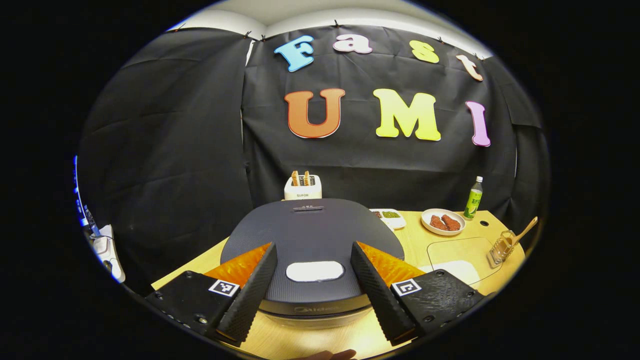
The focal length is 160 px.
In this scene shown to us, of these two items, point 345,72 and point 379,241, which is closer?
point 379,241

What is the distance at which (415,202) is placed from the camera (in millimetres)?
739

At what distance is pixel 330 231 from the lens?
0.201m

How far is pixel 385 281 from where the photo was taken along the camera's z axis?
7.9cm

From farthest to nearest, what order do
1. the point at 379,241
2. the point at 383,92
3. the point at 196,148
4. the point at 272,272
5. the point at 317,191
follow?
the point at 383,92
the point at 196,148
the point at 317,191
the point at 379,241
the point at 272,272

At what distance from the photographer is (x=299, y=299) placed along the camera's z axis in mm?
95

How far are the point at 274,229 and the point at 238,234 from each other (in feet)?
0.174

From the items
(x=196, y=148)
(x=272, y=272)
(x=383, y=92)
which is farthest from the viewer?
(x=383, y=92)

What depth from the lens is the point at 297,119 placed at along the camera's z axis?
782 millimetres

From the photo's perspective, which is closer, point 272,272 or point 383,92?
point 272,272

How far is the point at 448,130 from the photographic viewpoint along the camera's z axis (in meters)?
0.603

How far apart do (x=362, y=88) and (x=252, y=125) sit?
0.647m

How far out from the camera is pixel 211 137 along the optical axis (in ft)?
2.150

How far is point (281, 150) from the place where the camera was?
2.687 feet

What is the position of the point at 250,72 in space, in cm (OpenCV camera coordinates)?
(-43.6, -77.8, 71.1)

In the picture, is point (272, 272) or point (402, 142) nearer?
point (272, 272)

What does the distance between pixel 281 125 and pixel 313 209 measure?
0.691 m

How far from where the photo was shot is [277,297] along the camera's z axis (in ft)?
0.314

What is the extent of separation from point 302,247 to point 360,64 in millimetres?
983

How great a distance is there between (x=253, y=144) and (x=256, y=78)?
1.607 feet

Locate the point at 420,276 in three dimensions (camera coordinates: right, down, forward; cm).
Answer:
(6.4, 7.0, 6.7)

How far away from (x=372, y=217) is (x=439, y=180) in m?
0.713

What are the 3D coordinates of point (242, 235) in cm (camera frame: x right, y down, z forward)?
(-10.5, 8.5, 18.6)
